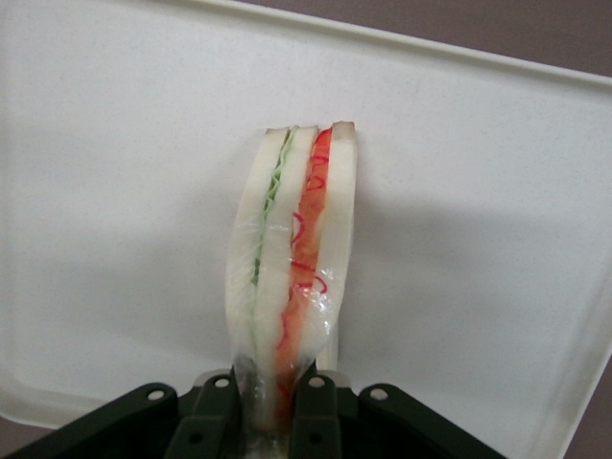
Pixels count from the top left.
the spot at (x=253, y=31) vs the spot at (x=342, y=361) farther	the spot at (x=342, y=361)
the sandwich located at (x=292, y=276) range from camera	5.2 inches
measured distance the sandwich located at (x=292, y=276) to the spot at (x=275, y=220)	1.0 inches
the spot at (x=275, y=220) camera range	5.6 inches
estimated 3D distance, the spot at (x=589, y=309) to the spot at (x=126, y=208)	10.8 inches
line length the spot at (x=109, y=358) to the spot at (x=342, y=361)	5.9 inches
